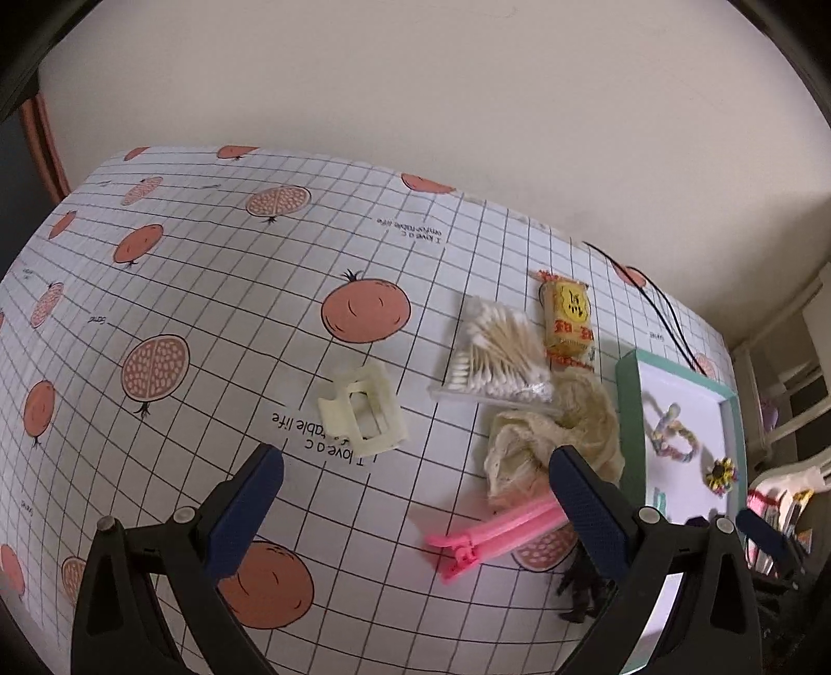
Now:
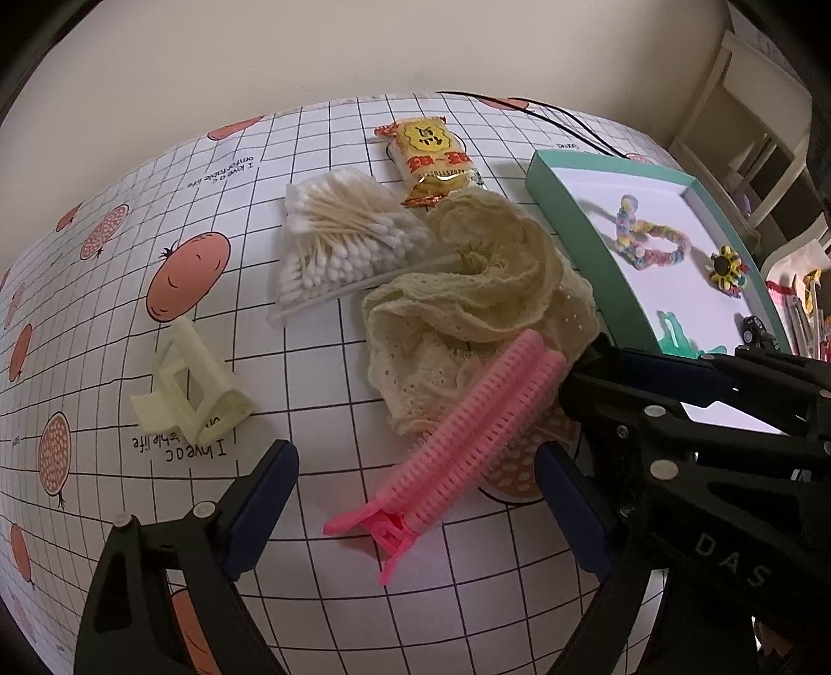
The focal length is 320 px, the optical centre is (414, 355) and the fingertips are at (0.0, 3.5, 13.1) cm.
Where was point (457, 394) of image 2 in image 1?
[529, 495]
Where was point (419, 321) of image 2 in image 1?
[526, 444]
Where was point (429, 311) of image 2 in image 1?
[537, 443]
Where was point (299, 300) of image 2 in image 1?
[457, 391]
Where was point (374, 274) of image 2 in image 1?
[511, 400]
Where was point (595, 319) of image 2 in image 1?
[617, 483]
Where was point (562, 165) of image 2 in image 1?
[646, 361]
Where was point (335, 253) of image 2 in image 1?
[497, 375]
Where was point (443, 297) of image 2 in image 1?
[548, 438]
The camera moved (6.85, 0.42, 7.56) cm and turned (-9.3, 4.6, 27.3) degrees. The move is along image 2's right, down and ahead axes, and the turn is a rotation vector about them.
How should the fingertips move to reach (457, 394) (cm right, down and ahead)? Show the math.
Match in image 1: (529, 495)
Lens distortion: too large to triangulate
Depth ≈ 12.3 cm
Right of the camera = (x - centre x) × depth / focal length = (457 - 414) × 12.3 / 320 = 1.7 cm
Down from the camera = (y - centre y) × depth / focal length = (394 - 355) × 12.3 / 320 = 1.5 cm
Offset = (right, down, depth) - fingertips = (1.7, 1.5, 12.3) - (0.0, 3.5, 13.1) = (1.7, -2.0, -0.8) cm
Between the fingers? no
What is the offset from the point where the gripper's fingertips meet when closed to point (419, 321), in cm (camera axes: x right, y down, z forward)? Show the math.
Match in image 1: (526, 444)
Lens distortion: too large to triangulate
Depth ≈ 13.0 cm
Right of the camera = (x - centre x) × depth / focal length = (419 - 414) × 13.0 / 320 = 0.2 cm
Down from the camera = (y - centre y) × depth / focal length = (321 - 355) × 13.0 / 320 = -1.4 cm
Offset = (right, down, depth) - fingertips = (0.2, -1.4, 13.0) - (0.0, 3.5, 13.1) = (0.2, -4.9, -0.1) cm
Between the fingers? no
